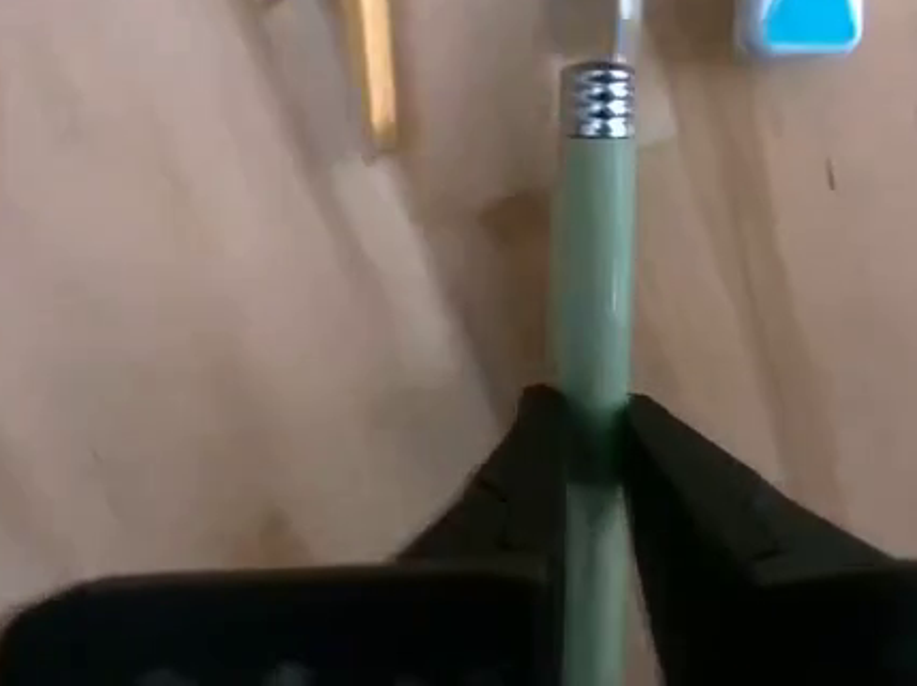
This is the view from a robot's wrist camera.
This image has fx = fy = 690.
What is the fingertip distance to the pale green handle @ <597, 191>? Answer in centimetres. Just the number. 3.7
